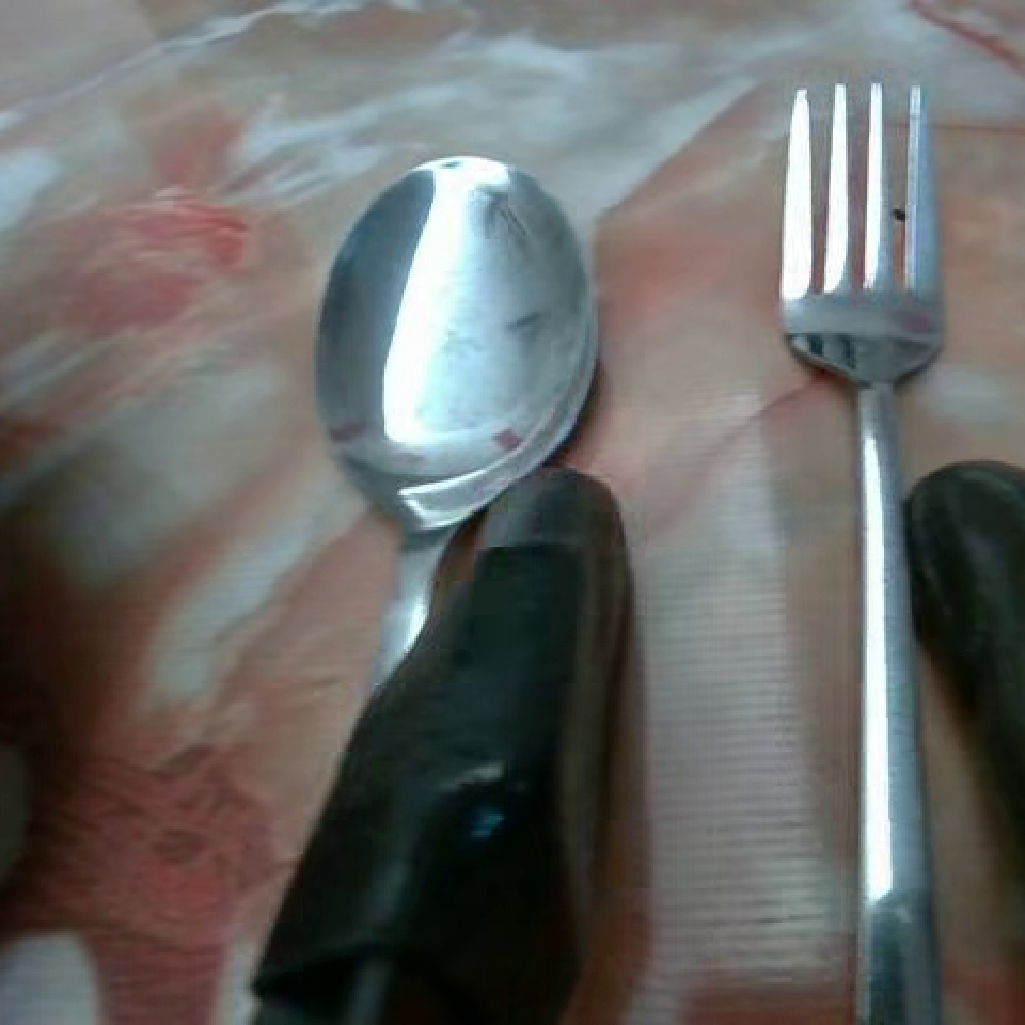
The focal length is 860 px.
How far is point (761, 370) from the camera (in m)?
0.13
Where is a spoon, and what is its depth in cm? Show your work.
Position in the image: (458, 336)
Opposite edges: (329, 439), (589, 385)
Size in the image = √((589 − 329)² + (439 − 385)²) = 266 px
Real size ≈ 3.6 cm
Distance from the camera = focal length × real size ÷ size in the image = 860 × 3.6 ÷ 266 = 11.6 cm
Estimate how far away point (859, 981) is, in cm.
7.3
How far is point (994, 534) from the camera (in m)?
0.08
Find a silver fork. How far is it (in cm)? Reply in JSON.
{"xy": [870, 332], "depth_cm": 12.1}
